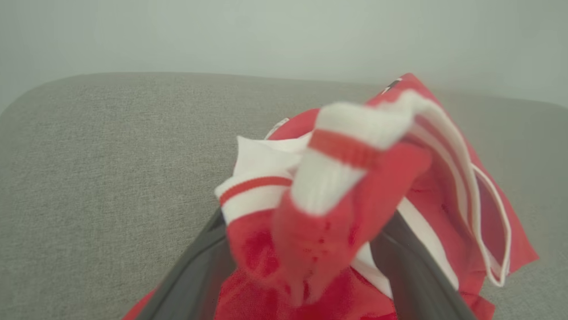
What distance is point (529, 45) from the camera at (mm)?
555 mm
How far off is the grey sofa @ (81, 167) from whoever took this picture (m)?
0.201 m
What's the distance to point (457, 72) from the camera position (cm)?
58.8 cm
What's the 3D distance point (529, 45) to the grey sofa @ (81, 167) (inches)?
31.8 in
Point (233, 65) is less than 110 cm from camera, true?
yes
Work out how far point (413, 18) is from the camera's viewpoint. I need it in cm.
48.0 cm
